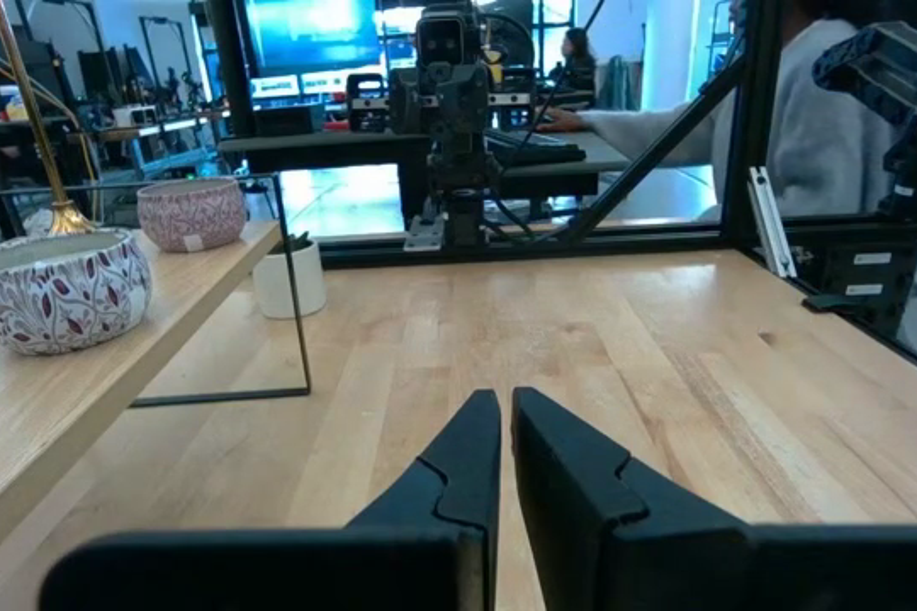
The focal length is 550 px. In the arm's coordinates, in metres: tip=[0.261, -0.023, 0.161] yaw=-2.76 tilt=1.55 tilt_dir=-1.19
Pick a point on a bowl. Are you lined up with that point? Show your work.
Bowl: at (56, 289)
Spot straight below the gripper: below the image
Error right in the image: about -0.151 m
Error up in the image: about 0.089 m
Image right, in the arm's axes = (cos(yaw), sin(yaw)) = (cos(-2.76), sin(-2.76)) = (-0.928, -0.372)
Image up, in the arm's axes = (-sin(yaw), cos(yaw)) = (0.372, -0.928)
Move = error right * image right + error up * image up = -0.151 * (-0.928, -0.372) + 0.089 * (0.372, -0.928) = (0.173, -0.026) m
New position = tip + move = (0.261, -0.023) + (0.173, -0.026) = (0.434, -0.049) m
Distance to move = sqrt(0.173^2 + (-0.026)^2) = 0.175 m
Lined up (within 0.02 m)? 0.175 >= 0.02, so no
